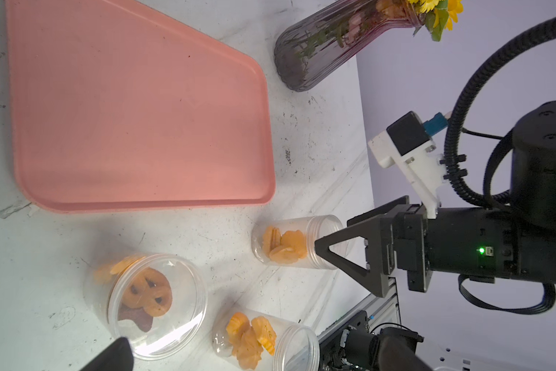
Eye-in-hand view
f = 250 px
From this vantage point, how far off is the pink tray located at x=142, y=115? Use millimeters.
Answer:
282 millimetres
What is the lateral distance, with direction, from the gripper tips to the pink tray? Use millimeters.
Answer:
134 millimetres to the left
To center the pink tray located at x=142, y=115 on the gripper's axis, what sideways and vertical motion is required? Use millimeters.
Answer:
134 millimetres to the left and 53 millimetres up
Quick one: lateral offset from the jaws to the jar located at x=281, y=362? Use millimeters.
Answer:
21 millimetres to the right
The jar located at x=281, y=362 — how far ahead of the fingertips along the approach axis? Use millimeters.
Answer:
92 millimetres
